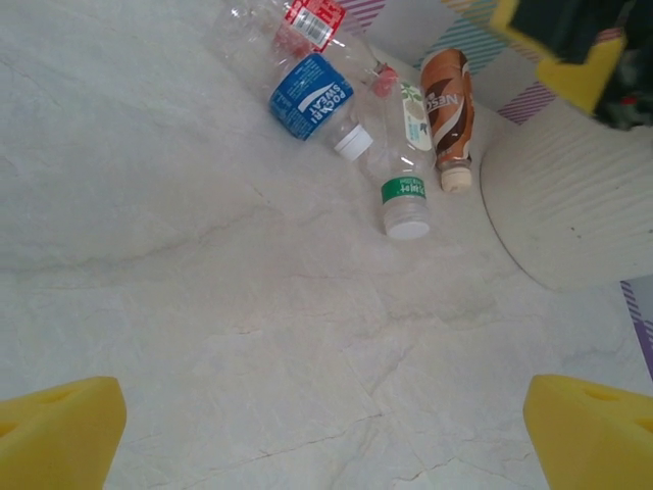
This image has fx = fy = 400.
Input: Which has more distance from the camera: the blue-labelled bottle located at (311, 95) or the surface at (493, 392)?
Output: the surface at (493, 392)
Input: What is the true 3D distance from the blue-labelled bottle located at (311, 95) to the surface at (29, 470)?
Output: around 30.3 cm
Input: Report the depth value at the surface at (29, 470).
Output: around 6.5 cm
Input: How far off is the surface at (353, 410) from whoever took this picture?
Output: around 29.9 cm
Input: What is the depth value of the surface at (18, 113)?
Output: around 25.4 cm
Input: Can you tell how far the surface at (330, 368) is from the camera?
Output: around 30.2 cm
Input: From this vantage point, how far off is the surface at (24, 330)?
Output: around 21.6 cm
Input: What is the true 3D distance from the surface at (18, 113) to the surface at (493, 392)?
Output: around 44.2 cm
